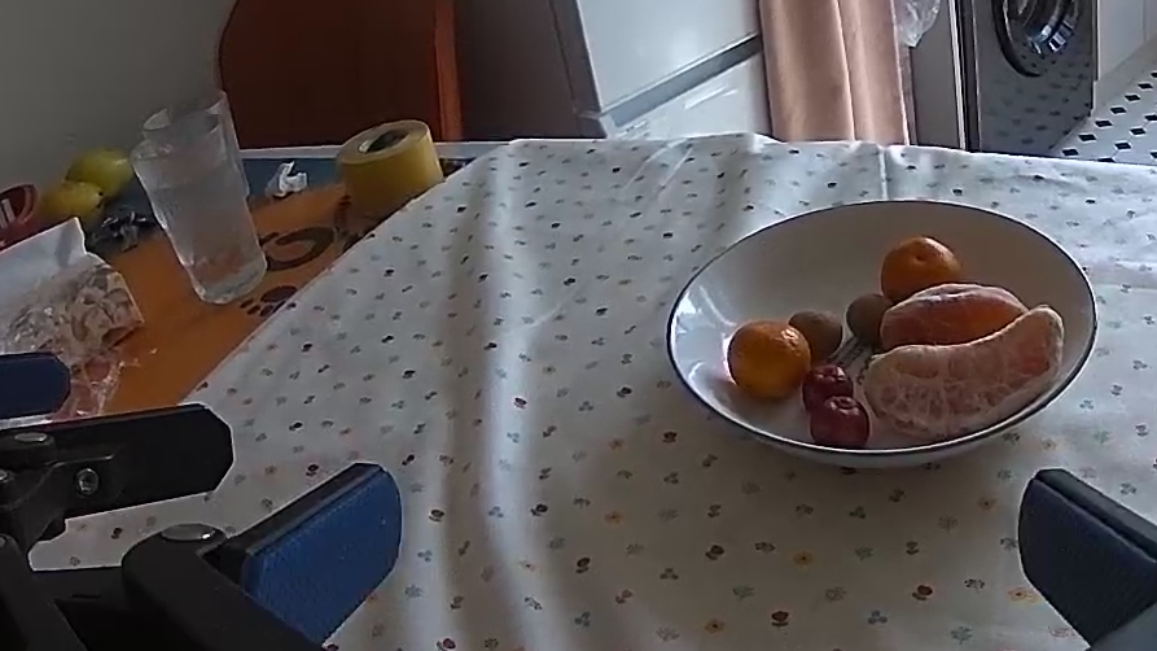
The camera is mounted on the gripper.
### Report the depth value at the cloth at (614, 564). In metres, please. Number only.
0.391

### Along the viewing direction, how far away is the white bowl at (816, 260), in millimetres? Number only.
526

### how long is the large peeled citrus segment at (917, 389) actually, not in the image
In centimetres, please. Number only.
8.7

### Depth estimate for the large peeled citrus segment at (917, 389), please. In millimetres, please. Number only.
414

